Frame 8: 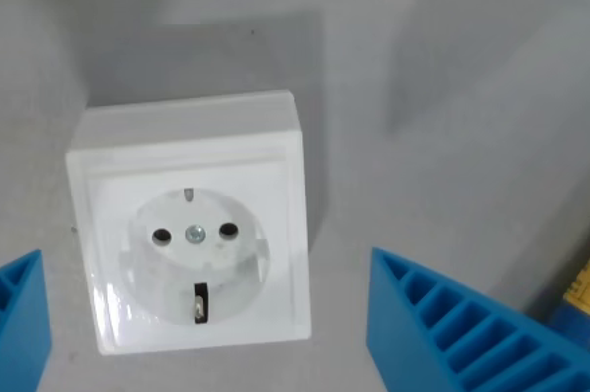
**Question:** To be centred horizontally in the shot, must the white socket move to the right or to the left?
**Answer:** right

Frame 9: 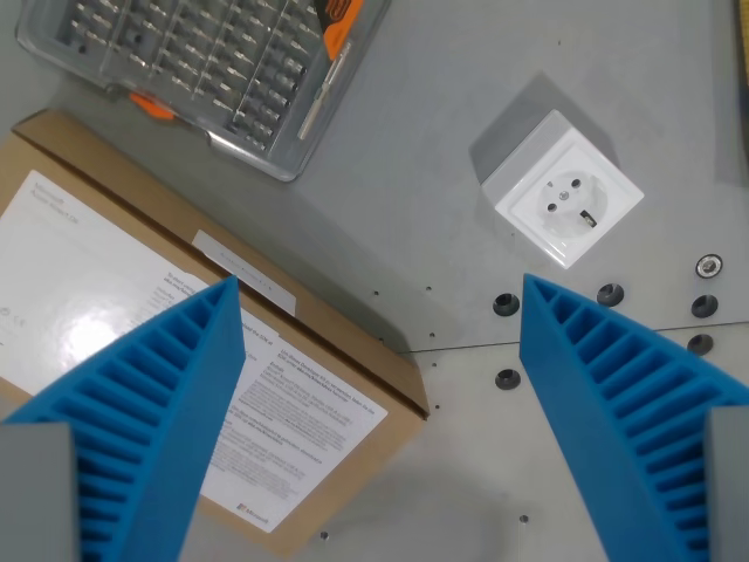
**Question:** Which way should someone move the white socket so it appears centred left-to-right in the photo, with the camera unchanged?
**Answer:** left

